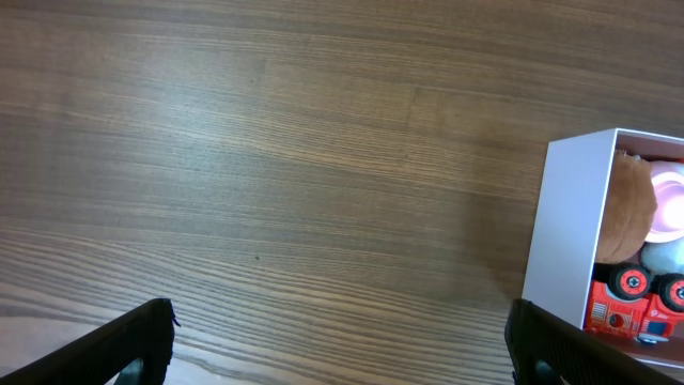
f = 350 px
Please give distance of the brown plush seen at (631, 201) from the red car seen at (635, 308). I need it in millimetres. About 108 millimetres, straight-line.
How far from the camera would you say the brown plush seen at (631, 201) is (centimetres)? 29.2 centimetres or so.
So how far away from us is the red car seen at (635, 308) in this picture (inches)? It's about 12.6 inches away.
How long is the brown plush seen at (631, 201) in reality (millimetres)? Estimated 93 millimetres.
